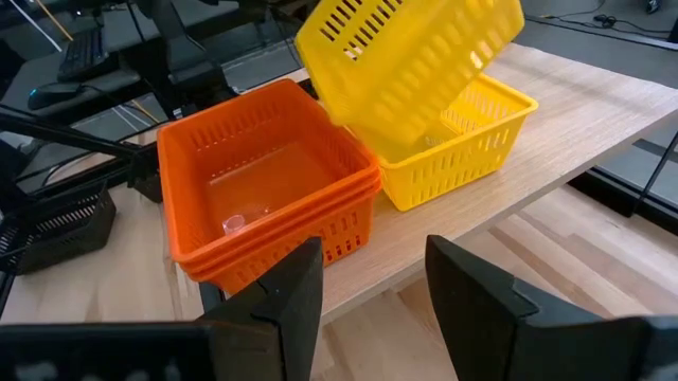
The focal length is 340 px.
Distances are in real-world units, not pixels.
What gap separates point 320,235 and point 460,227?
9.9cm

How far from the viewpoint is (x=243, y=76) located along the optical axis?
322.3 centimetres

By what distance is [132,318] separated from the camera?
0.415 meters

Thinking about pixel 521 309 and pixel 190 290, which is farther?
pixel 190 290

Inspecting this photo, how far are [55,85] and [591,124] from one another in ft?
3.980

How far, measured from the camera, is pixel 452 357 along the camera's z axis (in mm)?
86

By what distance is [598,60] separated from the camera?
240.1 centimetres

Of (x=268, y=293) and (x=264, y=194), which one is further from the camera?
(x=264, y=194)

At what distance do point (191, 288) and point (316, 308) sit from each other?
0.402m

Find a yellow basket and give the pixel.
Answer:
(408,53)

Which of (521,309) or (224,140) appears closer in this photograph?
(521,309)

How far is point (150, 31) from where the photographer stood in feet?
3.103

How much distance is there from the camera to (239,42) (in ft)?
11.507

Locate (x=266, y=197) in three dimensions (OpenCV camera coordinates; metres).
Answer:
(-0.068, 0.004, 0.285)

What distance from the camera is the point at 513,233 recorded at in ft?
1.312

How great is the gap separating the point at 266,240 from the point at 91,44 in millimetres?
1322

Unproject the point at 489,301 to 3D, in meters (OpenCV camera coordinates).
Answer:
(0.028, 0.022, 0.068)

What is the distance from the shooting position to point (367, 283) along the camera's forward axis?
216 mm
